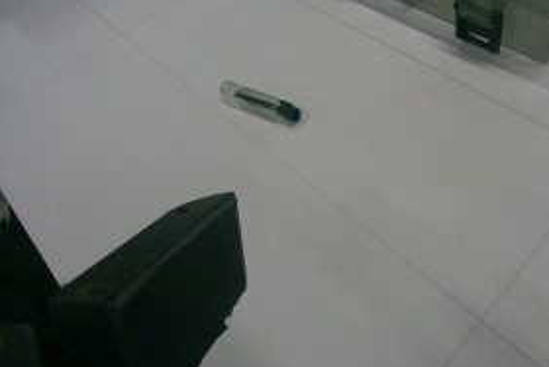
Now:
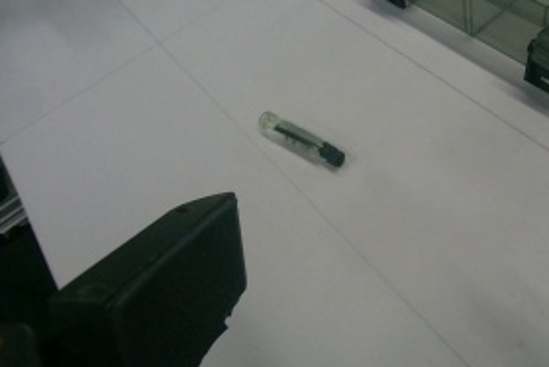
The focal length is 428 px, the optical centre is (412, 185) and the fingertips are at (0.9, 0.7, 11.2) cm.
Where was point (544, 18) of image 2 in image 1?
out of view
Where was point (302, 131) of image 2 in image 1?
[260, 93]
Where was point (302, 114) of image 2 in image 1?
[261, 82]
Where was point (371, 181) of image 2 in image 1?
[328, 131]
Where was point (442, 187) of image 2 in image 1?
[389, 130]
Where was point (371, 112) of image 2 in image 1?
[323, 75]
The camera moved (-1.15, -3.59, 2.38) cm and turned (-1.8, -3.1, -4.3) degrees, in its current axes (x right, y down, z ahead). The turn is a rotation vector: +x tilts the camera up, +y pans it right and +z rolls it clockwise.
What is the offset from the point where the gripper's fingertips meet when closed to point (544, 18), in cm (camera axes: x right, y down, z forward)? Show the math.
In image 1: out of view, so can't triangulate
Depth by eye ≈ 18.2 cm
Right of the camera = (x − centre x) × depth / focal length = (544 − 412) × 18.2 / 428 = 5.6 cm
Down from the camera = (y − centre y) × depth / focal length = (18 − 185) × 18.2 / 428 = -7.1 cm
Offset = (right, down, depth) − fingertips = (5.6, -7.1, 18.2) − (0.9, 0.7, 11.2) = (4.7, -7.8, 7.0) cm
Between the fingers? no
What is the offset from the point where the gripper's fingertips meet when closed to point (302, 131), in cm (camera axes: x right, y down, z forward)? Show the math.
In image 1: (260, 93)
Lens distortion: small
With the camera's turn undone = (260, 93) rotated by (1.8, 3.1, 4.3) degrees = (292, 70)
Shift in y = 70 − 131 = -61 px
Pixels from centre = 70 − 185 = -115 px
Depth = (focal length × move down − pixels from centre × move ahead) / shift = (428 × (-3.59) − (-115) × 2.38) / (-61) = (-1536.52 − (-273.7)) / (-61) = -1262.82 / (-61) = 20.7 cm
Right of the camera = (x − centre x) × depth / focal length = (302 − 412) × 20.7 / 428 = -5.3 cm
Down from the camera = (y − centre y) × depth / focal length = (131 − 185) × 20.7 / 428 = -2.6 cm
Offset = (right, down, depth) − fingertips = (-5.3, -2.6, 20.7) − (0.9, 0.7, 11.2) = (-6.2, -3.3, 9.5) cm
Between the fingers? no
